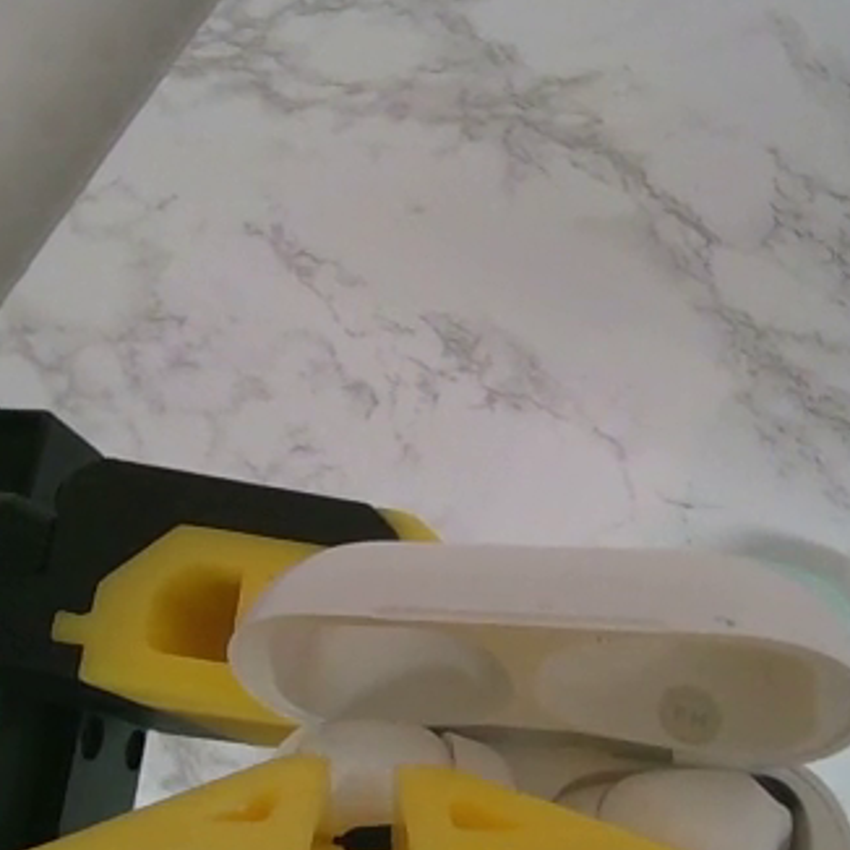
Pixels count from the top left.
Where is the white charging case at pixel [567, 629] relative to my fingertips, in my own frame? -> right by 19 millimeters, then up by 13 millimeters, then forward by 8 millimeters
